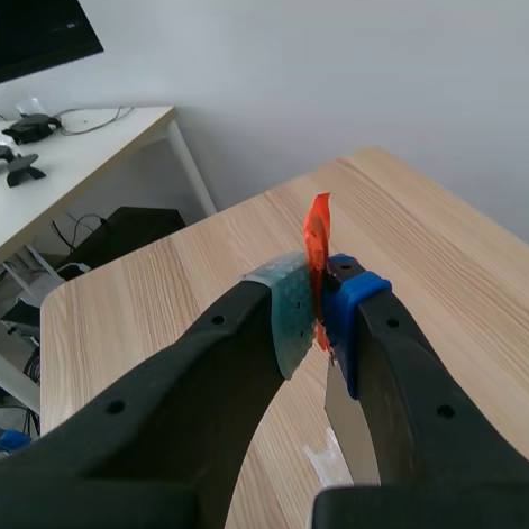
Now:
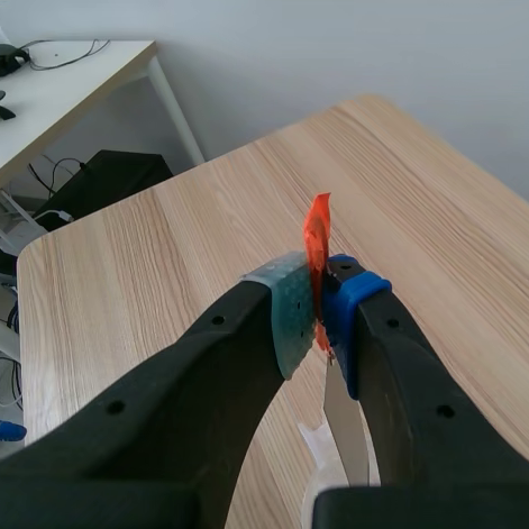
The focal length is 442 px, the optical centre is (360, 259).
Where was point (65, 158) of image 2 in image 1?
[87, 215]
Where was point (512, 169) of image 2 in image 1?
[512, 214]
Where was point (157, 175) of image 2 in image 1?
[173, 227]
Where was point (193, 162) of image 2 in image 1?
[207, 215]
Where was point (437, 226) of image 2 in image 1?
[436, 264]
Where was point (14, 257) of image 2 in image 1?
[35, 308]
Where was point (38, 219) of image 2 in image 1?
[60, 271]
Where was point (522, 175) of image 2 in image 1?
[522, 220]
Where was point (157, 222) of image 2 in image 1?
[173, 268]
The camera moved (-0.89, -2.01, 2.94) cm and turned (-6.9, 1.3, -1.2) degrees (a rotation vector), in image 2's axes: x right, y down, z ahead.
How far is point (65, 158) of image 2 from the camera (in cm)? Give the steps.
In image 1: (87, 215)
Lens distortion: too large to triangulate
Depth ~ 133.8 cm
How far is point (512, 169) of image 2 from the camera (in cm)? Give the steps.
In image 1: (512, 214)
Lens distortion: small
With the camera's turn undone = (512, 214) rotated by (6.9, -1.3, 1.2) degrees = (505, 163)
Disparity in x = 505 - 512 = -7 px, too small to triangulate
Depth ~ 104.6 cm
